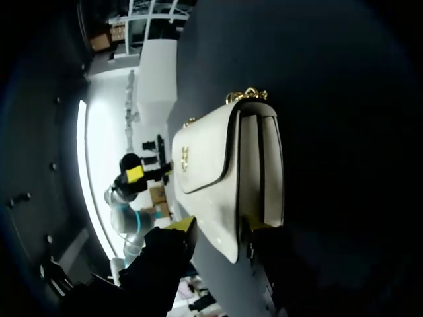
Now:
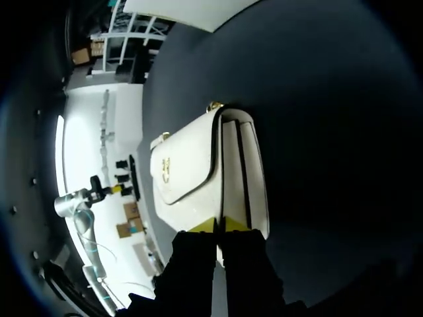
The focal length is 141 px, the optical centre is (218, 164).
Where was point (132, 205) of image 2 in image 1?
[159, 189]
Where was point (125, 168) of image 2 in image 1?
[153, 149]
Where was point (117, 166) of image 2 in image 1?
[144, 148]
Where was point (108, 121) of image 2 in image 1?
[134, 101]
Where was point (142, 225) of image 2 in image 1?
[168, 210]
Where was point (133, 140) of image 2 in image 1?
[163, 104]
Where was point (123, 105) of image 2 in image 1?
[151, 60]
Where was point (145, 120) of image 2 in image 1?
[181, 73]
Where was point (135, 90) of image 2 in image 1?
[167, 44]
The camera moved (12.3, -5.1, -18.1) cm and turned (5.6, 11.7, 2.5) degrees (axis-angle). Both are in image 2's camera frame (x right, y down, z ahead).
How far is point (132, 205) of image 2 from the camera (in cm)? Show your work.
Same point in image 1: (159, 189)
Lens distortion: too large to triangulate
Depth by eye: about 233.8 cm
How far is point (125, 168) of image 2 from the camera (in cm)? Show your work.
Same point in image 1: (153, 149)
Lens distortion: too large to triangulate
Depth by eye: about 188.2 cm
